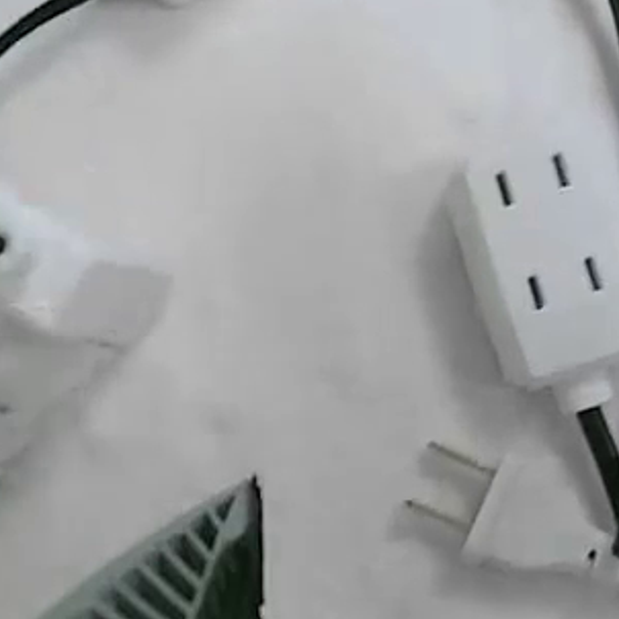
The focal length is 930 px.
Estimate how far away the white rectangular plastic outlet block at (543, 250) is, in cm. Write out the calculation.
Actual span ≈ 4.6 cm
Edges: (510, 149), (587, 381)
Span in the image = √((587 − 510)² + (381 − 149)²) = 244 px
Depth = focal length × actual span ÷ span in the image = 930 × 4.6 ÷ 244 = 17.5 cm
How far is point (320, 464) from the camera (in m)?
0.182
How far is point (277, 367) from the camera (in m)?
0.182
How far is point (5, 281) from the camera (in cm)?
15.2
